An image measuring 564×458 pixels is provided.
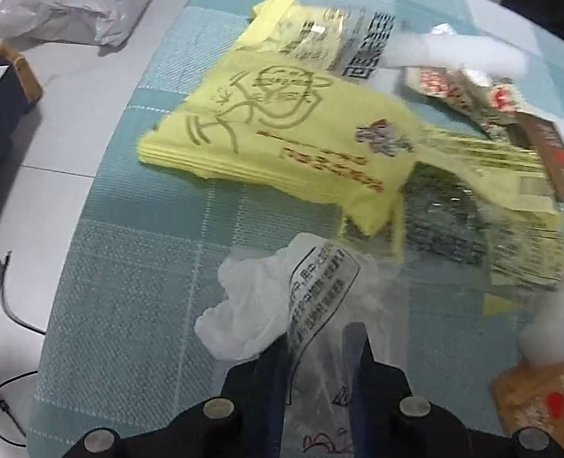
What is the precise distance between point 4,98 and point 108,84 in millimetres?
276

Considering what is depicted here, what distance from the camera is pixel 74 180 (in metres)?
0.602

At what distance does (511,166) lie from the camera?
0.543 ft

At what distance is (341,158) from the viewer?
0.398 ft

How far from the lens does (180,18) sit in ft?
0.651

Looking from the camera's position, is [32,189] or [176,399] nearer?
[176,399]

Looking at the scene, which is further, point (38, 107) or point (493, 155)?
point (38, 107)

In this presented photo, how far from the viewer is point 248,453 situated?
66mm

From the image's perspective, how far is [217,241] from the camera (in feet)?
0.498

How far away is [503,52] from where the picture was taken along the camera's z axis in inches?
7.67

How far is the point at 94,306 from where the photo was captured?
13.3 cm

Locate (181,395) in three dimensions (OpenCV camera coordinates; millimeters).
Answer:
(-36, 59, 127)

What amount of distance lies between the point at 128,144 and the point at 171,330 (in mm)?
83

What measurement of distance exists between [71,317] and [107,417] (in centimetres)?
3.9

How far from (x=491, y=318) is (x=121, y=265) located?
16.2 centimetres

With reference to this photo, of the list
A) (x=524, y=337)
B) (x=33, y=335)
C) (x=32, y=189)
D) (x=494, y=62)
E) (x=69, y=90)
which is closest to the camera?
(x=524, y=337)

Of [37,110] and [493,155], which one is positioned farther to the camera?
[37,110]

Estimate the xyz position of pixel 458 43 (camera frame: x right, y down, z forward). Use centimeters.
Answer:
(10.2, -11.1, 19.5)

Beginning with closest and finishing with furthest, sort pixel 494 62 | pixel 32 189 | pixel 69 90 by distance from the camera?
1. pixel 494 62
2. pixel 32 189
3. pixel 69 90

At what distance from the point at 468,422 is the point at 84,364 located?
15.7cm

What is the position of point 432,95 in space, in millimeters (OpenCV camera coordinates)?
(81, -74, 192)

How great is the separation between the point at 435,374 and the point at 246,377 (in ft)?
0.313

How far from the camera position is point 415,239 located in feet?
0.522
